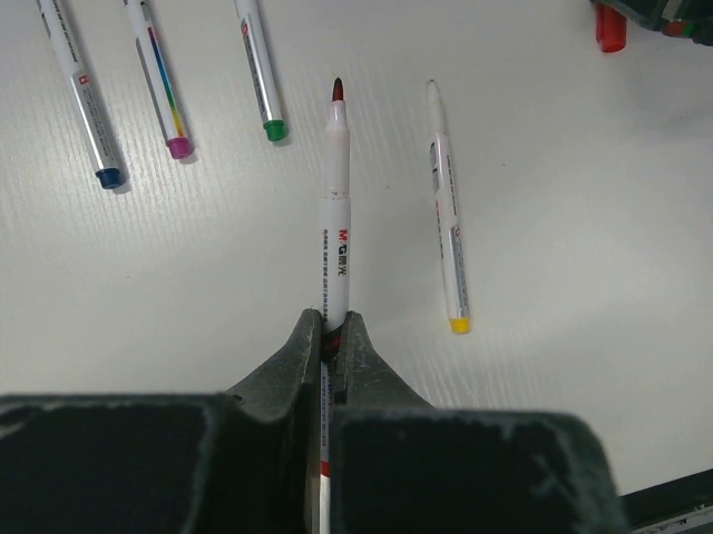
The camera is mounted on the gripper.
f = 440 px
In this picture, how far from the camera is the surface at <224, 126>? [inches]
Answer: 9
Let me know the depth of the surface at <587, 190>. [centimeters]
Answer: 23
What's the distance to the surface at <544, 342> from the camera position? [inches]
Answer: 9
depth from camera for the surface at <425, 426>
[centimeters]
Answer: 3
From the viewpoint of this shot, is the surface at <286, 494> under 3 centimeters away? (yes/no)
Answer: no
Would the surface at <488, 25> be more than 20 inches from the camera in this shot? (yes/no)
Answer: no
